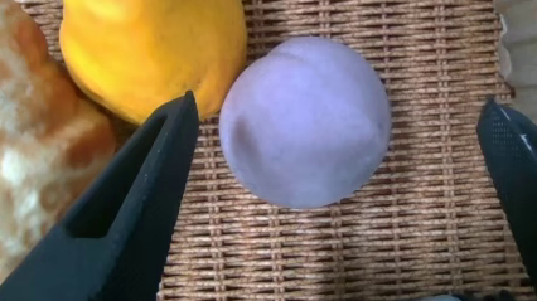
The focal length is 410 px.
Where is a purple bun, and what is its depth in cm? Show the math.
Pixel: (304, 121)
Edge pixels: (237, 176), (376, 73)
Size in pixels = √((376 − 237)² + (176 − 73)²) = 173 px
Real size ≈ 6.6 cm
Depth = focal length × real size / size in pixels = 410 × 6.6 / 173 = 15.6 cm
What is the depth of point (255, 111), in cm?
14.7
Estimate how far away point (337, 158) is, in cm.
14.6
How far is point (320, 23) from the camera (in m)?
0.20
